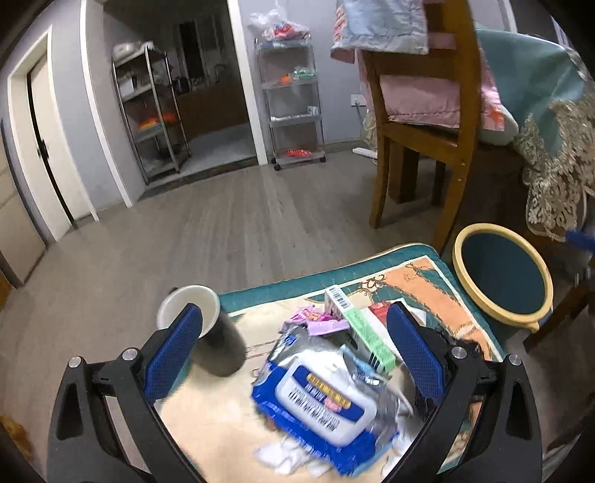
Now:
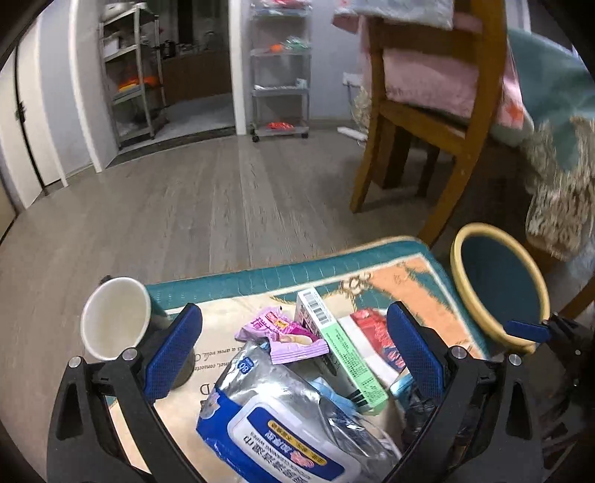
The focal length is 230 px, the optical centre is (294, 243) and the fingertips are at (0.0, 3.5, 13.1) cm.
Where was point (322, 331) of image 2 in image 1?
[344, 313]
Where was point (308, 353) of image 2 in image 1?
[334, 328]
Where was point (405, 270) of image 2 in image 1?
[413, 269]
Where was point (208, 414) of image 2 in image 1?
[261, 380]
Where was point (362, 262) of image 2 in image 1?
[377, 266]
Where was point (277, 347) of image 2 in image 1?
[312, 325]
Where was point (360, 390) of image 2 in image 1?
[374, 352]
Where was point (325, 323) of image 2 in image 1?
[346, 308]
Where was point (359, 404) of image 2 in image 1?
[375, 366]
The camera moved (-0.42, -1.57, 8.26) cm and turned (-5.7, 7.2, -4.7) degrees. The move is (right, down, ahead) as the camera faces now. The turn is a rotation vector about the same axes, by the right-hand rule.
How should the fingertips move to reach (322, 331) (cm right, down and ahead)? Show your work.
In image 1: (344, 313)
Lens distortion: small
With the camera's turn undone = (344, 313) rotated by (5.7, -7.2, 4.7) degrees = (309, 290)
Disparity in y = 290 - 331 = -41 px
Pixels from centre = 290 - 243 = 47 px
Depth = (focal length * move down - pixels from centre * move ahead) / disparity = (230 * (-1.57) - 47 * 8.26) / (-41) = (-361.1 - 388.22) / (-41) = -749.32 / (-41) = 18.3 cm
Right of the camera ~ 2.3 cm
Down from the camera ~ 7.5 cm
Offset = (right, down, depth) - fingertips = (2.3, 7.5, 18.3) - (0.0, 3.5, 13.1) = (2.3, 4.0, 5.2) cm
Between the fingers? no
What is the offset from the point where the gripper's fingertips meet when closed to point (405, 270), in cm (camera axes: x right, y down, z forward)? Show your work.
In image 1: (413, 269)
Lens distortion: too large to triangulate
Depth ~ 31.1 cm
Right of the camera ~ 16.5 cm
Down from the camera ~ 4.1 cm
Offset = (right, down, depth) - fingertips = (16.5, 4.1, 31.1) - (0.0, 3.5, 13.1) = (16.5, 0.6, 18.0) cm
Between the fingers? no
